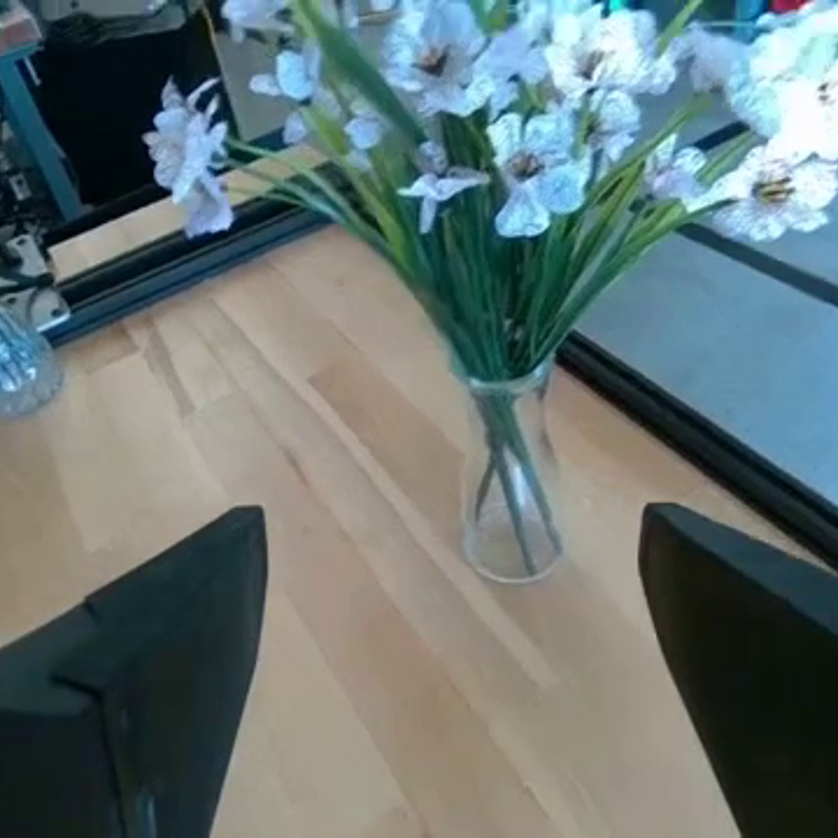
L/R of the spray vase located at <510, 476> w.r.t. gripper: right
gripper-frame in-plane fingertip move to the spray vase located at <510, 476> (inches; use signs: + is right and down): 2.2, 4.0
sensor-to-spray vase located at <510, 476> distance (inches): 14.6
